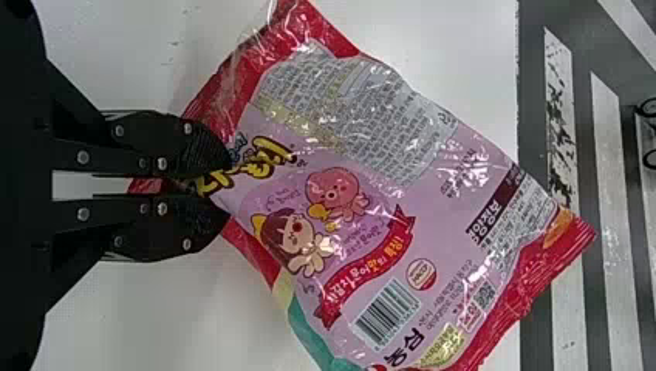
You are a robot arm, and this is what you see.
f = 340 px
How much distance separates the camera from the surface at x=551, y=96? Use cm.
222.0
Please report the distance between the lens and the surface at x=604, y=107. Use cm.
272.6
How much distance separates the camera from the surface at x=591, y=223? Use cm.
229.0
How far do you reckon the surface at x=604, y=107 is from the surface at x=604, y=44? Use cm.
67.5
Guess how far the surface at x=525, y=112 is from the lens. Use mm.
1990
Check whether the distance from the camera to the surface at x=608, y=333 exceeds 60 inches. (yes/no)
yes
